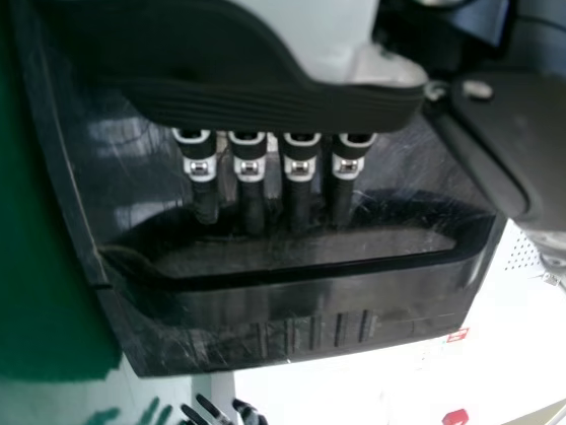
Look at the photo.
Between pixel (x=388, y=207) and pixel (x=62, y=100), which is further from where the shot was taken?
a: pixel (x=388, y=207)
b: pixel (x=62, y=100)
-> a
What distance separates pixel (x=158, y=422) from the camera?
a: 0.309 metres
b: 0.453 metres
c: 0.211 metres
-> a
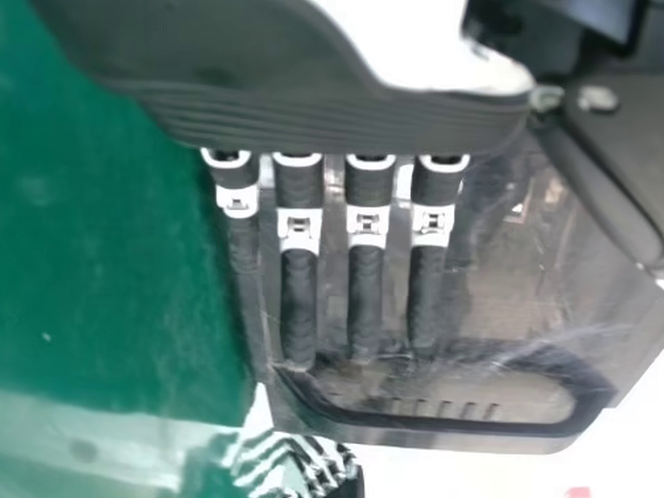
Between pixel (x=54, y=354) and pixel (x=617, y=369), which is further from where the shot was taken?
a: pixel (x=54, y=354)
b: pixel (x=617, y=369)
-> b
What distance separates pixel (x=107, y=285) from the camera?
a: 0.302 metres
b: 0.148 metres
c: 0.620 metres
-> b
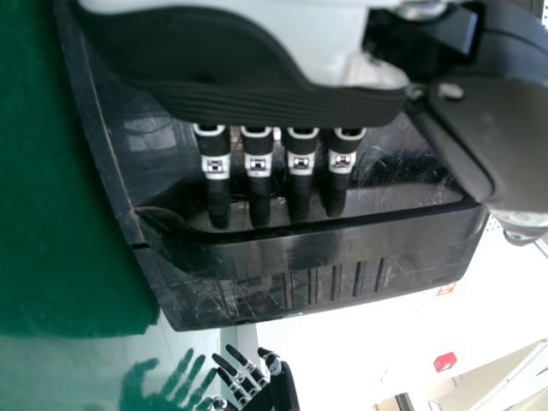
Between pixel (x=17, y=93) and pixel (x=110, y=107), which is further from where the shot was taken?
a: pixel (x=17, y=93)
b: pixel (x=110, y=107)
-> b
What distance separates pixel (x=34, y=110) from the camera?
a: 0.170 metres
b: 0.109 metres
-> b
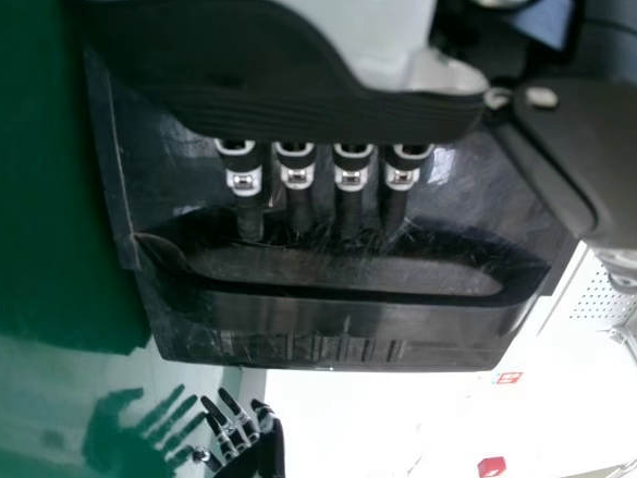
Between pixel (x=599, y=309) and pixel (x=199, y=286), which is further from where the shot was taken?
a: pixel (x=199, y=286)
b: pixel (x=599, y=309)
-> b
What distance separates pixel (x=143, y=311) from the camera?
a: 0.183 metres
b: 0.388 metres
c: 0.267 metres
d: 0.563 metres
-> c
